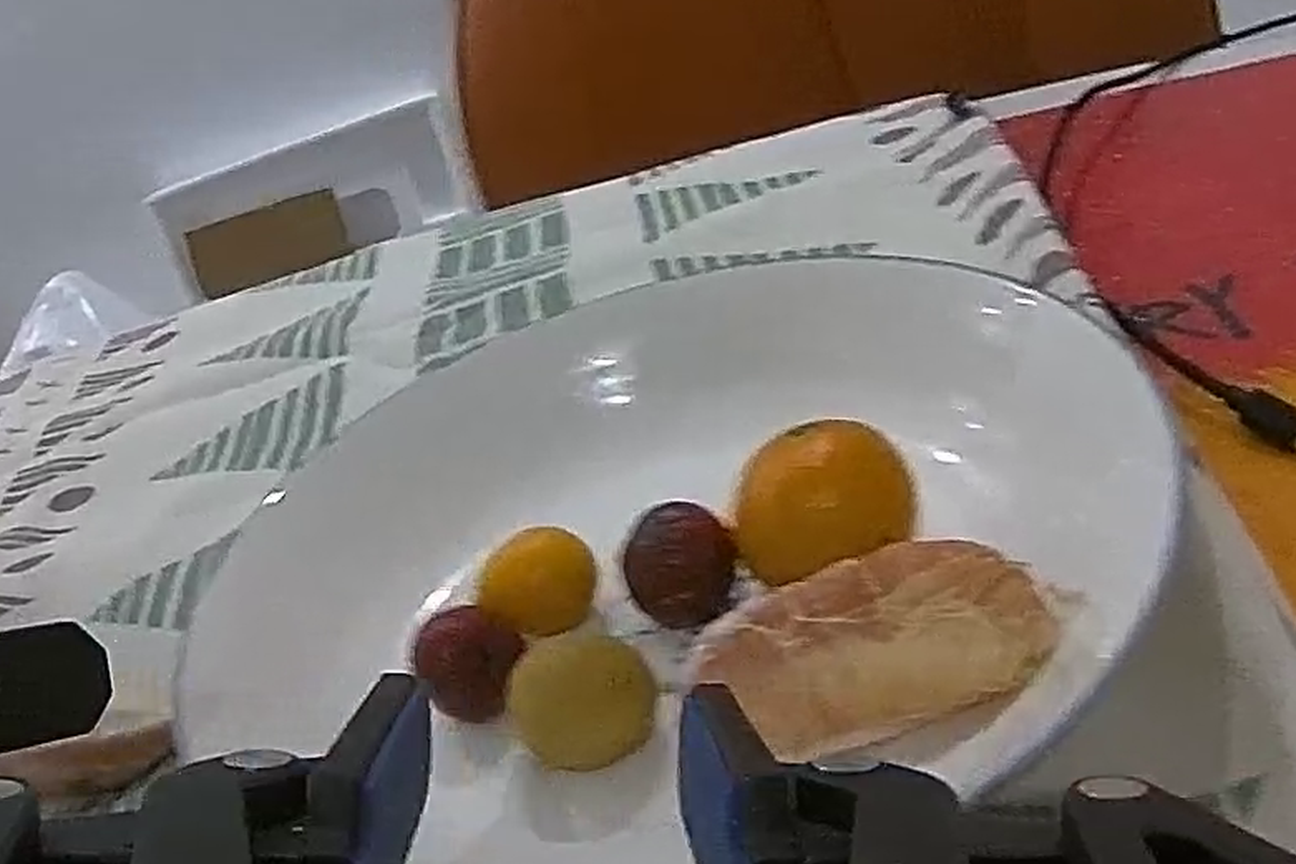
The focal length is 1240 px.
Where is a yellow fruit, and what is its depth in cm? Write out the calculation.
Position in the image: (535, 584)
Endpoints: (494, 551), (590, 608)
Span in pixels = sqrt((590 - 494)**2 + (608 - 551)**2) = 112 px
True span ~ 2.4 cm
Depth = focal length * true span / span in pixels = 1240 * 2.4 / 112 = 26.6 cm
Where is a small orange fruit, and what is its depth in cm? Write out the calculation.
Position in the image: (822, 493)
Endpoints: (734, 525), (902, 464)
Span in pixels = sqrt((902 - 734)**2 + (525 - 464)**2) = 179 px
True span ~ 3.6 cm
Depth = focal length * true span / span in pixels = 1240 * 3.6 / 179 = 24.9 cm
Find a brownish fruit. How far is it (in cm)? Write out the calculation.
Position in the image: (674, 554)
Endpoints: (639, 606), (723, 522)
Span in pixels = sqrt((723 - 639)**2 + (606 - 522)**2) = 119 px
True span ~ 2.4 cm
Depth = focal length * true span / span in pixels = 1240 * 2.4 / 119 = 25.0 cm
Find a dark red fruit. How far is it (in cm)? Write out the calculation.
Position in the image: (462, 650)
Endpoints: (444, 713), (481, 610)
Span in pixels = sqrt((481 - 444)**2 + (713 - 610)**2) = 109 px
True span ~ 2.3 cm
Depth = focal length * true span / span in pixels = 1240 * 2.3 / 109 = 26.2 cm
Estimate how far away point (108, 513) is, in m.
0.406
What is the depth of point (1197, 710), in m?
0.188
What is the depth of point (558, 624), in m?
0.258
